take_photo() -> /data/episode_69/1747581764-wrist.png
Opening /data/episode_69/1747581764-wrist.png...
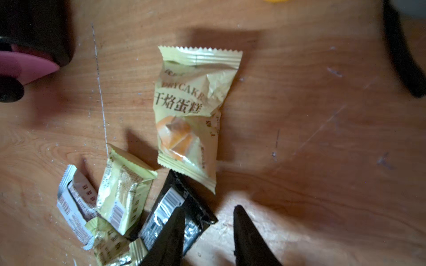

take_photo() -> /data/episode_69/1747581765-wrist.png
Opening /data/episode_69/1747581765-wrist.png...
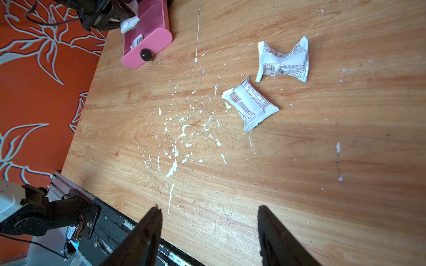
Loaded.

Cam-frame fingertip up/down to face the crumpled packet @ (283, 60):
up
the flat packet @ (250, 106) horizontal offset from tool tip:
2.4 inches to the right
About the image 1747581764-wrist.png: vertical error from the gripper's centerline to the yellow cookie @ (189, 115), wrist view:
2.2 inches up
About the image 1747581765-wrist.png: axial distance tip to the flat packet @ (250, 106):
6.0 inches
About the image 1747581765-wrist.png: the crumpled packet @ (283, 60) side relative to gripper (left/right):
right
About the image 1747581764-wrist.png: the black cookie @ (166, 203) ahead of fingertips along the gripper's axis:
0.7 inches
